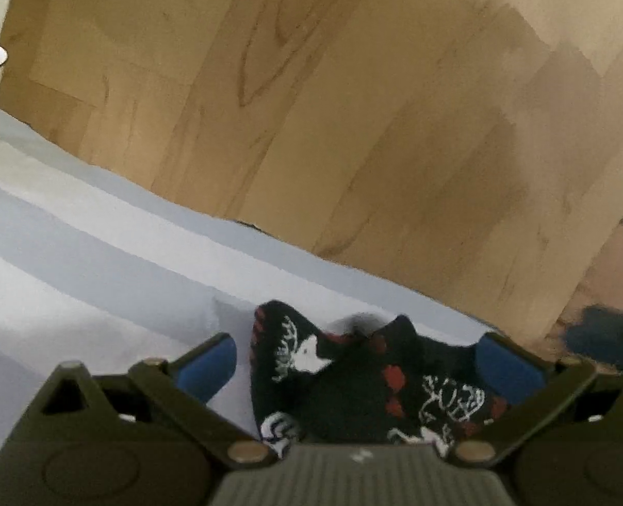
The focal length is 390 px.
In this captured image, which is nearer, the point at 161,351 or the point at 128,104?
the point at 161,351

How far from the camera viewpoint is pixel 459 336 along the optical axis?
405 millimetres

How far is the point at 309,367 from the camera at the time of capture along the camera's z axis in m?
0.225

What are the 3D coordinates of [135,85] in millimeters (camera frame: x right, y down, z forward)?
(-160, -145, 292)

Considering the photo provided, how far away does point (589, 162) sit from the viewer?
1.073 feet

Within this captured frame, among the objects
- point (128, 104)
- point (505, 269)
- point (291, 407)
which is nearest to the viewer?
point (291, 407)

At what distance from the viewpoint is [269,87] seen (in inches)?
11.80

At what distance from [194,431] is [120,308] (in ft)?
0.635

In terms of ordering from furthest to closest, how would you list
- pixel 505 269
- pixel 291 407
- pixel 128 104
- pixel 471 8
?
pixel 505 269
pixel 128 104
pixel 471 8
pixel 291 407

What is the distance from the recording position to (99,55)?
0.272 metres

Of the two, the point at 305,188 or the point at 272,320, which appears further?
the point at 305,188

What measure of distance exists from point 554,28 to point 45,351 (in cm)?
45.5

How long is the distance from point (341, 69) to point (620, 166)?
332 millimetres

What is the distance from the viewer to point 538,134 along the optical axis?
314mm

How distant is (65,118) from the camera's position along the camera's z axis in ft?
0.992

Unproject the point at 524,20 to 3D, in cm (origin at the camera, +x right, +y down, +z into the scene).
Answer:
(17.6, -20.2, 24.9)

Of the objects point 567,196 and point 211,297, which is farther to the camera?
point 567,196

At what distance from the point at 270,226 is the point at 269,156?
0.073 metres

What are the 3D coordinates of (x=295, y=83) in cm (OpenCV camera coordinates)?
(-1.6, -13.9, 29.6)

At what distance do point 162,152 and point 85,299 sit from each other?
0.163 m

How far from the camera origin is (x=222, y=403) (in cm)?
21.7

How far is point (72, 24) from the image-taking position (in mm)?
250

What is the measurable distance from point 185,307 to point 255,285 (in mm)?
73
